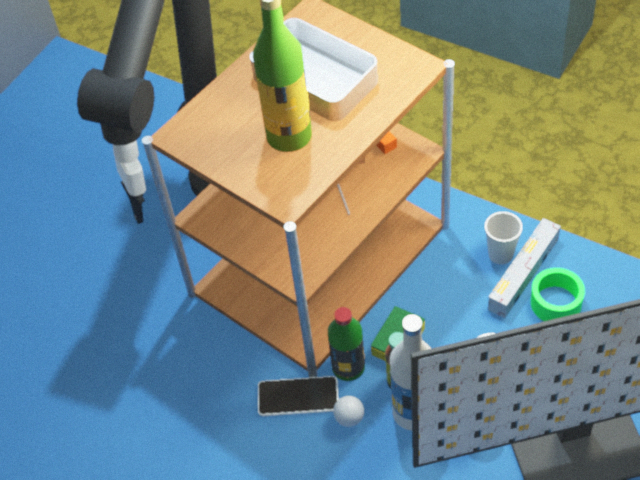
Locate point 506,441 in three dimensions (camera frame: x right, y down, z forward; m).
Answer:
(0.314, 0.339, 1.921)

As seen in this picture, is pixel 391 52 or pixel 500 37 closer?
pixel 391 52

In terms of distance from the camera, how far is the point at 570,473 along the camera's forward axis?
1.966 metres

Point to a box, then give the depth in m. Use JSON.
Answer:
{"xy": [523, 268], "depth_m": 2.180}

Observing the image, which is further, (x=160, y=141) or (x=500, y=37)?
(x=500, y=37)

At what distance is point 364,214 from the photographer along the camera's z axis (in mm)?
2042

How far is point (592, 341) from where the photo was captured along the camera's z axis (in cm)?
171.1

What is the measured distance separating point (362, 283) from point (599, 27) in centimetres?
208.2

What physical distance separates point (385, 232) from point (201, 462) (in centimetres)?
59.3

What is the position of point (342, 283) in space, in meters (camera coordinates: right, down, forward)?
(0.044, 0.085, 2.227)

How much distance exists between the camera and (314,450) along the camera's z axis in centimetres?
203.8

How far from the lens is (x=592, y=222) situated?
135.42 inches

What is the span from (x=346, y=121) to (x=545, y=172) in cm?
181.2

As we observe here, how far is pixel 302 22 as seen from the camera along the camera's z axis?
77.05 inches

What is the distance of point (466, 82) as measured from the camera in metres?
3.818

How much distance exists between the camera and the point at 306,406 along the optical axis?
2082mm

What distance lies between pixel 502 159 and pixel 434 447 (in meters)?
1.875

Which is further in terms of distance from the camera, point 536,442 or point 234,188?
point 536,442

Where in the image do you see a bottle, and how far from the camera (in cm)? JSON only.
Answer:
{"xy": [281, 82], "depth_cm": 172.0}
